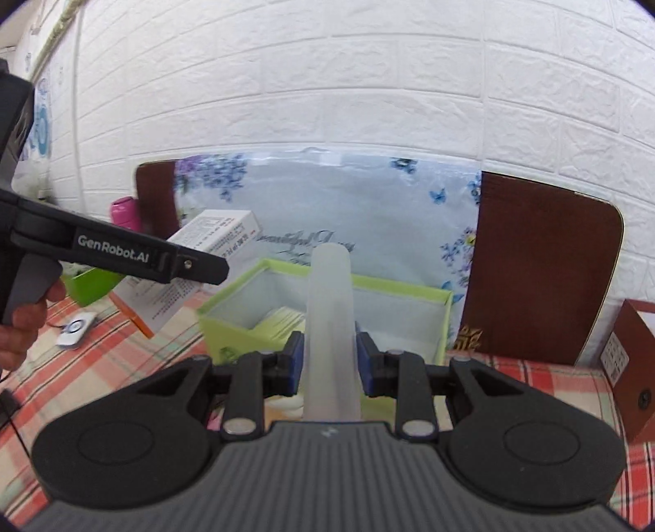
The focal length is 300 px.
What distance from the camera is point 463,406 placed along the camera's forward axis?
69 mm

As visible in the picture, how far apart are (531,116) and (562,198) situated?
104 mm

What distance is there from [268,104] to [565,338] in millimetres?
542

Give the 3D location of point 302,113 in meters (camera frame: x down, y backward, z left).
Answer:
(-0.207, -0.380, 0.035)

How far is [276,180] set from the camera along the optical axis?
0.408 m

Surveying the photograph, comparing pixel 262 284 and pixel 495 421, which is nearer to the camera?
pixel 495 421

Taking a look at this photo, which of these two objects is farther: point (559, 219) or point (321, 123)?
point (321, 123)

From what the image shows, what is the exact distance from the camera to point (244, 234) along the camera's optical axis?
0.211m

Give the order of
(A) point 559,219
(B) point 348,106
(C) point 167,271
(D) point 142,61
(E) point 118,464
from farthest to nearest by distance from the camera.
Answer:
(D) point 142,61, (B) point 348,106, (A) point 559,219, (C) point 167,271, (E) point 118,464

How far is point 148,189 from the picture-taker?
21.13 inches

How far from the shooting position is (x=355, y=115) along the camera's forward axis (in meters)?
0.357

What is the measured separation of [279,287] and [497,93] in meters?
0.412

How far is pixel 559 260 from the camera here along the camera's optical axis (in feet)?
0.977

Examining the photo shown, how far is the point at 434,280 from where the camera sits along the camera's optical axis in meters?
0.374

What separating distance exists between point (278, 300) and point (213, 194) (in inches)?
7.92

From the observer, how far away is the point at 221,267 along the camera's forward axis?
0.158 metres

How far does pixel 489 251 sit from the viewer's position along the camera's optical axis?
0.334m

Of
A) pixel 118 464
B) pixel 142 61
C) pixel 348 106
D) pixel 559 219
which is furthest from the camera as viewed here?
pixel 142 61

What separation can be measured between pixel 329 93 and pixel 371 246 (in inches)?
8.37

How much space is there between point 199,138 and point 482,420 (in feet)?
1.776

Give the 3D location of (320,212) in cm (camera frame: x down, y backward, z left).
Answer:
(-6.9, -40.1, 1.0)

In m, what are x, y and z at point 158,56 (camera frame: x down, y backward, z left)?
(-0.408, -0.422, 0.333)

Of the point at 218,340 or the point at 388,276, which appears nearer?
the point at 218,340
